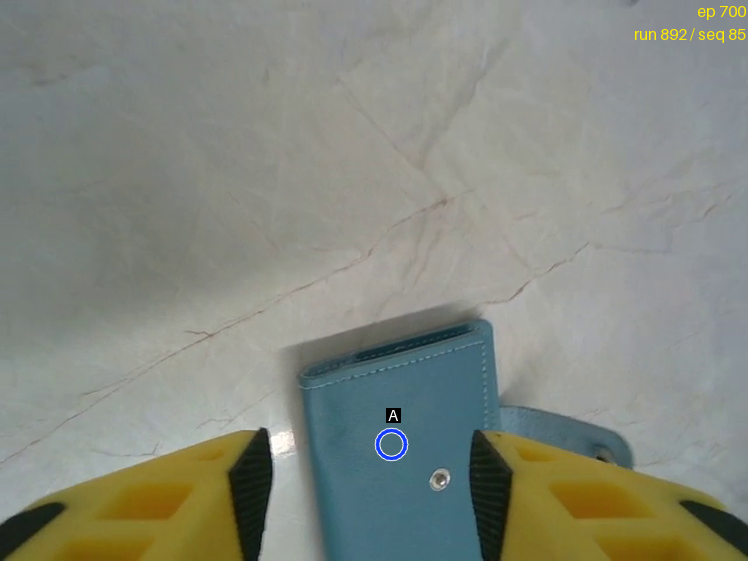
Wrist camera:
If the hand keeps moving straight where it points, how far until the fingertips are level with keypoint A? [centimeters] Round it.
Keypoint A: 5 centimeters.
